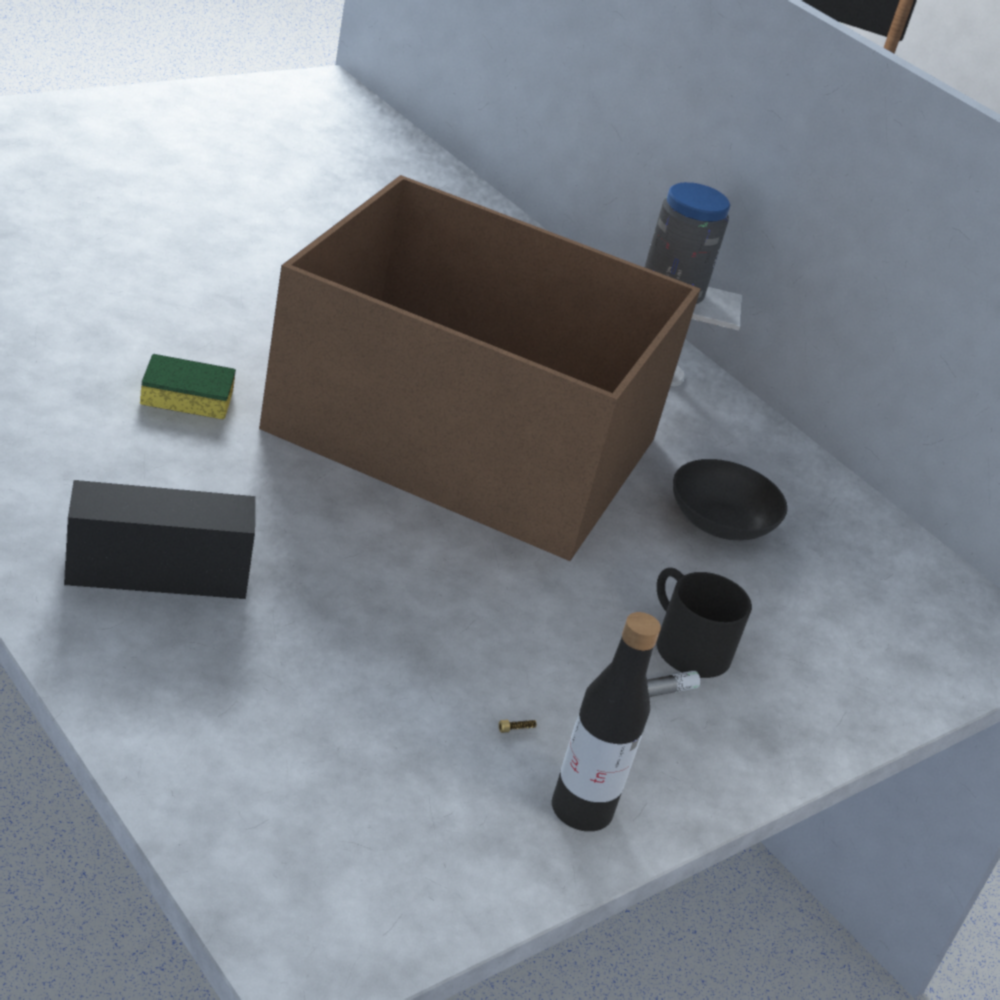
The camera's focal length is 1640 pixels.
How far does the mug at x=697, y=634 lie from the point of view of this shot? Use a full sentence.
Along the camera's viewing axis, the mug at x=697, y=634 is 1.69 m out.
Give me the range from the camera to the block at x=159, y=540. Use a full sentence.
The distance from the camera to the block at x=159, y=540 comes out to 1.62 m.
Would the sponge at x=187, y=386 be farther from the viewpoint than pixel x=221, y=839? Reply YES or NO.
YES
Does pixel x=716, y=254 fall at a range of less than 1.1 m from the camera? Reply YES or NO.
NO
What is the Euclidean distance between the sponge at x=187, y=386 and the bowl at x=728, y=499? Use a full sentence.
The 3D distance between the sponge at x=187, y=386 and the bowl at x=728, y=499 comes to 0.66 m.
distance from camera to the bowl at x=728, y=499? Use a full sentence.
The range from the camera to the bowl at x=728, y=499 is 1.99 m.
Pixel x=432, y=262 is less than 4 m from camera, true? Reply YES or NO.
YES
